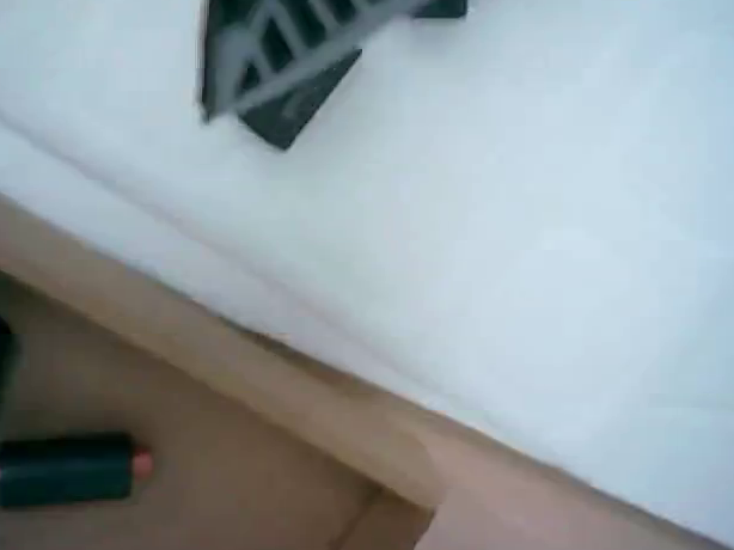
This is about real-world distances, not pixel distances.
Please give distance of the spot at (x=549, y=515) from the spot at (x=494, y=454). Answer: About 4.1 centimetres.
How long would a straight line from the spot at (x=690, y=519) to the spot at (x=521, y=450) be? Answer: About 9.3 centimetres.
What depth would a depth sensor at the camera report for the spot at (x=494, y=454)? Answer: About 30.6 centimetres.
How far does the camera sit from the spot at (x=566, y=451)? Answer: About 30.3 centimetres.
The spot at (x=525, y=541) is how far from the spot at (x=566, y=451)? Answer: About 5.2 centimetres.
